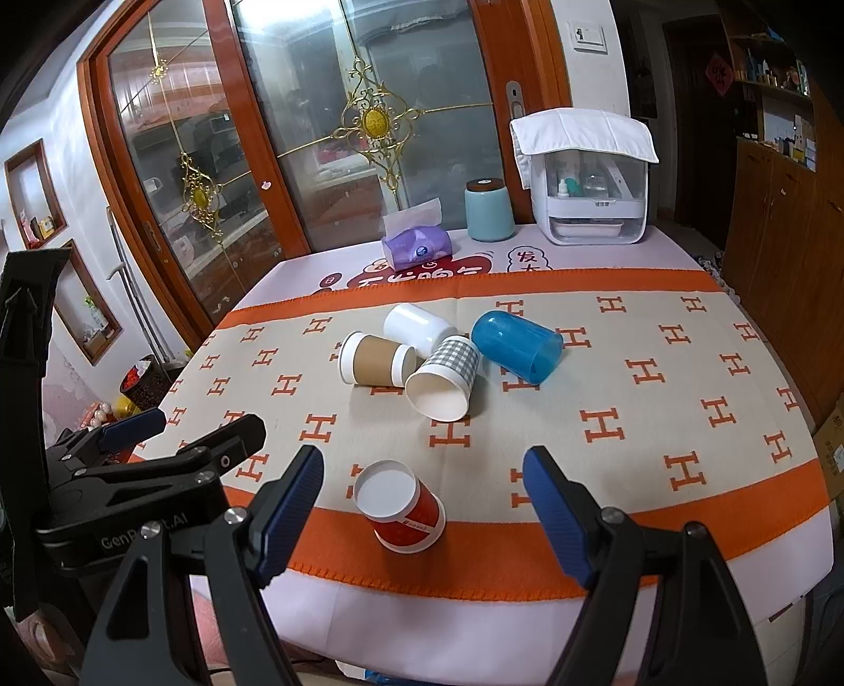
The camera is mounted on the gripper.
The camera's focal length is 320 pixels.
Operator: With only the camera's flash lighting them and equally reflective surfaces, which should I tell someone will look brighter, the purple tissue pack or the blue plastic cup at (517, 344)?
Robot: The blue plastic cup
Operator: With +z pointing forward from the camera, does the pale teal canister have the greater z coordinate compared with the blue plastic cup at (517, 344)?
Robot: Yes
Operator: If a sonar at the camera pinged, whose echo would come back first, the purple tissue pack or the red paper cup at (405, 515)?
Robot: The red paper cup
